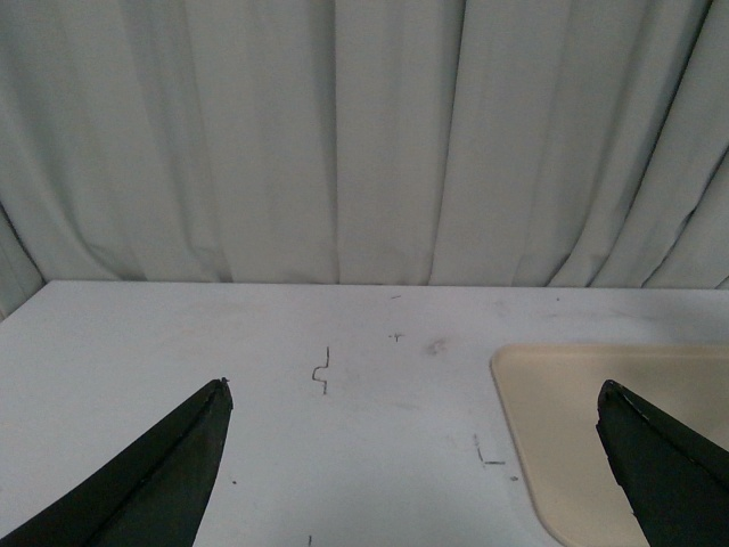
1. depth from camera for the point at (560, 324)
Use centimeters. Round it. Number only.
54
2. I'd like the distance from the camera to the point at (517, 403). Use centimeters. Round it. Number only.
43
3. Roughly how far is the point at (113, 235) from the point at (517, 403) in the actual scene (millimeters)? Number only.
509
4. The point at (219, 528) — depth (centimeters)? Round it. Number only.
32
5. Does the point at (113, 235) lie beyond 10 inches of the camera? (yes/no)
yes
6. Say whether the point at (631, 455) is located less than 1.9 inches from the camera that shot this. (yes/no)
no
